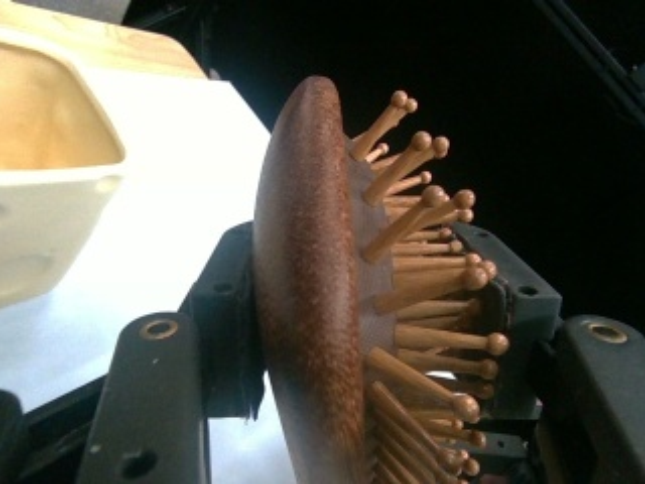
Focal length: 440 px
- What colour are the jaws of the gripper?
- The jaws of the gripper are black.
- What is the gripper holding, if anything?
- A wooden hairbrush
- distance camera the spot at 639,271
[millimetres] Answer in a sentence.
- In camera coordinates, the spot at 639,271 has a depth of 947mm.
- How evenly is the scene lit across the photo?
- The lighting is uneven, with a very bright area on the left and a very dark background on the right.
